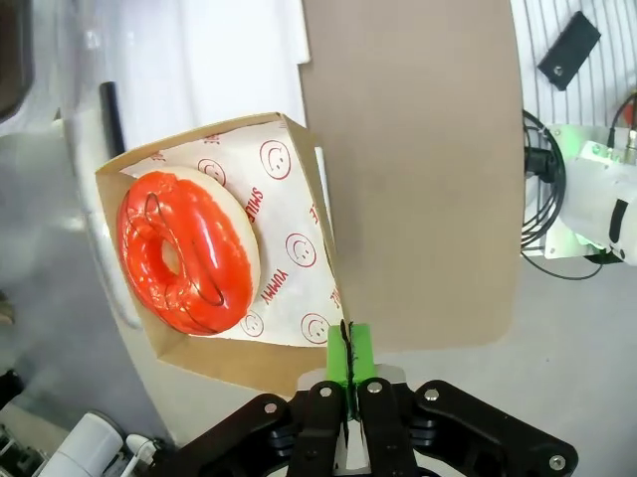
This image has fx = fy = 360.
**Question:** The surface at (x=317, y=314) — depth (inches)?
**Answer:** 7.2 in

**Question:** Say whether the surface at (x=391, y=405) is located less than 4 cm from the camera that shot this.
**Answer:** no

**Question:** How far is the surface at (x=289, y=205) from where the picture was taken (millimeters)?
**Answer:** 160 mm

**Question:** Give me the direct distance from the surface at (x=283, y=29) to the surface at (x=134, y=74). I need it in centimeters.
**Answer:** 19.4 cm

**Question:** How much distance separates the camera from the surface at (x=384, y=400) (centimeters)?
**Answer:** 9.6 cm

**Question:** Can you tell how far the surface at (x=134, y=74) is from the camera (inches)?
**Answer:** 15.1 in

